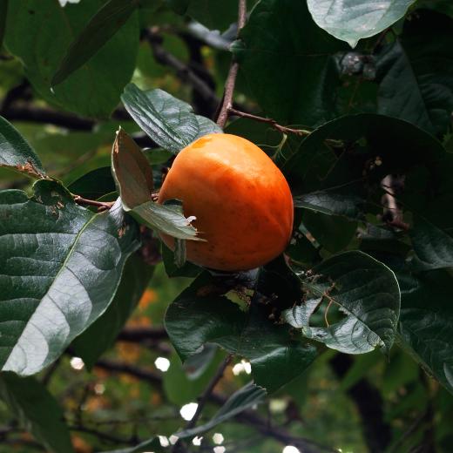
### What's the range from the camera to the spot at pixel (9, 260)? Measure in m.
About 0.564 m from the camera.

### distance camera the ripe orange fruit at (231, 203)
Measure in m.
Roughly 0.564 m.

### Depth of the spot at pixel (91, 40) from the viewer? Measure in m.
Maybe 0.685 m.

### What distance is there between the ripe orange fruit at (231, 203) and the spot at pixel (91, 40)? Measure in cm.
About 17.5 cm apart.

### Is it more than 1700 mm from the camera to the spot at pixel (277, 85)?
no

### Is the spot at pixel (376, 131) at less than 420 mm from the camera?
no

